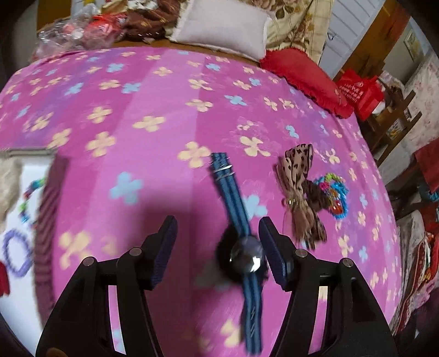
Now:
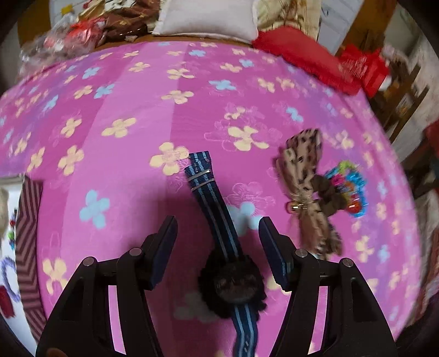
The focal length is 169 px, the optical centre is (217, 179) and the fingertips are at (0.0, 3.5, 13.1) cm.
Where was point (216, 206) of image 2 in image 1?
[233, 194]
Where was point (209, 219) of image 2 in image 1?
[228, 203]
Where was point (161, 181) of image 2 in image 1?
[188, 171]
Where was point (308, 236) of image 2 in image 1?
[299, 226]
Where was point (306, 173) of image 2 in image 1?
[299, 176]
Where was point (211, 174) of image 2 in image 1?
[230, 169]
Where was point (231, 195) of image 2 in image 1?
[242, 188]
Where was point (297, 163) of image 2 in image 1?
[292, 169]
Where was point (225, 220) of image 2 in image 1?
[240, 205]
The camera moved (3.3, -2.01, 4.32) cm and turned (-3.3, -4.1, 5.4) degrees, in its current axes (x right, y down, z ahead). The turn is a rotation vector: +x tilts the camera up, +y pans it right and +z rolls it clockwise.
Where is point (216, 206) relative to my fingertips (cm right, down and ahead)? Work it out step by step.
Match in image 1: (233, 194)
Lens distortion: small
Without the rotation = (233, 194) rotated by (3.3, 4.1, -5.4) degrees = (246, 182)
Disparity in x = 246 - 216 = 30 px
Pixels from centre = 246 - 217 = 29 px
Depth = (focal length * move right - pixels from centre * move ahead) / disparity = (169 * 3.3 - 29 * 4.32) / 30 = (557.7 - 125.28) / 30 = 432.42 / 30 = 14.4 cm
Right of the camera = (x - centre x) * depth / focal length = (216 - 217) * 14.4 / 169 = -0.1 cm
Down from the camera = (y - centre y) * depth / focal length = (206 - 179) * 14.4 / 169 = 2.3 cm
From the fingertips = (right, down, depth) - fingertips = (-0.1, 2.3, 14.4) - (0.0, 3.5, 13.1) = (-0.1, -1.2, 1.3) cm
Between the fingers? no
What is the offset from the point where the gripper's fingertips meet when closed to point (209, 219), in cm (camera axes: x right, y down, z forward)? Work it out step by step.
Match in image 1: (228, 203)
Lens distortion: small
Without the rotation = (228, 203) rotated by (3.3, 4.1, -5.4) degrees = (242, 192)
Disparity in x = 242 - 209 = 33 px
Pixels from centre = 242 - 217 = 25 px
Depth = (focal length * move right - pixels from centre * move ahead) / disparity = (169 * 3.3 - 25 * 4.32) / 33 = (557.7 - 108) / 33 = 449.7 / 33 = 13.6 cm
Right of the camera = (x - centre x) * depth / focal length = (209 - 217) * 13.6 / 169 = -0.6 cm
Down from the camera = (y - centre y) * depth / focal length = (219 - 179) * 13.6 / 169 = 3.2 cm
From the fingertips = (right, down, depth) - fingertips = (-0.6, 3.2, 13.6) - (0.0, 3.5, 13.1) = (-0.6, -0.3, 0.5) cm
Between the fingers? maybe
